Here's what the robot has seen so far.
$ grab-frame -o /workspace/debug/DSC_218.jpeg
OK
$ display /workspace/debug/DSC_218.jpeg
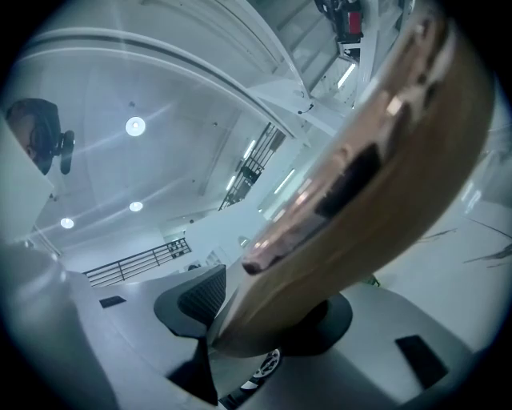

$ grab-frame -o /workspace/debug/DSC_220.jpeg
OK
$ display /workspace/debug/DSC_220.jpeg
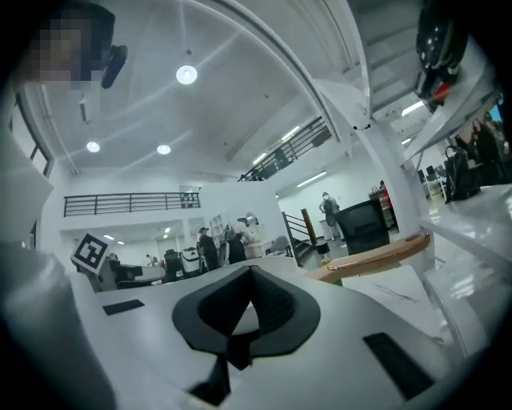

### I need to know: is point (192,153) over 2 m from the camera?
Yep

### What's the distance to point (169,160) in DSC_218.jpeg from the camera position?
3.48 m

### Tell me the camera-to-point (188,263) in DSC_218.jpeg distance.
3.46 m

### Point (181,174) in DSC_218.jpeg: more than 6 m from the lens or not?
Nope

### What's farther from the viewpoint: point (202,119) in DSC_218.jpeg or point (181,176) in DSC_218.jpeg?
Point (181,176) in DSC_218.jpeg

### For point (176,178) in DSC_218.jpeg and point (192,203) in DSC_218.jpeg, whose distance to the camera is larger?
Point (192,203) in DSC_218.jpeg

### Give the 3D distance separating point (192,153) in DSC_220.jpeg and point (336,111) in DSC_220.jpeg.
4.90 m

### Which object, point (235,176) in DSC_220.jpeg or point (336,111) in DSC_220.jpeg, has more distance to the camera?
Point (235,176) in DSC_220.jpeg

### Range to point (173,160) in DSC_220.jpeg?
4.19 m

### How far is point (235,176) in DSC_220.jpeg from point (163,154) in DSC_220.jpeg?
3.39 m

